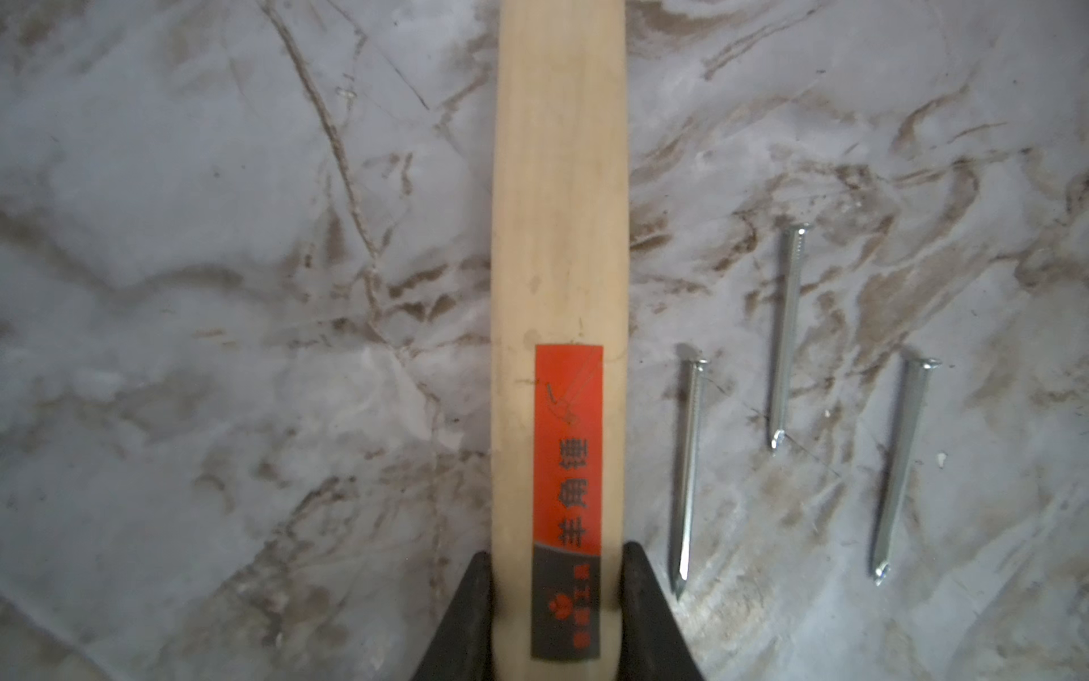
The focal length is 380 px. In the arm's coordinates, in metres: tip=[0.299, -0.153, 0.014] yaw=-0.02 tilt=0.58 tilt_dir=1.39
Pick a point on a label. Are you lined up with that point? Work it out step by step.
Label: pixel (565, 625)
Where the gripper would land: (537, 571)
Offset right in the image ≈ 0.003 m
Offset up in the image ≈ -0.001 m
Image right, in the arm's axes = (cos(yaw), sin(yaw)) = (cos(-0.02), sin(-0.02)) = (1.000, -0.020)
Image up, in the arm's axes = (-sin(yaw), cos(yaw)) = (0.020, 1.000)
Move = offset right × image right + offset up × image up = 0.003 × (1.000, -0.020) + (-0.001) × (0.020, 1.000) = (0.003, -0.001) m
Target = tip + move = (0.299, -0.153) + (0.003, -0.001) = (0.302, -0.154) m
Length of the move = √(0.003² + (-0.001)²) = 0.003 m
Lined up (within 0.02 m)? 0.003 < 0.02, so yes
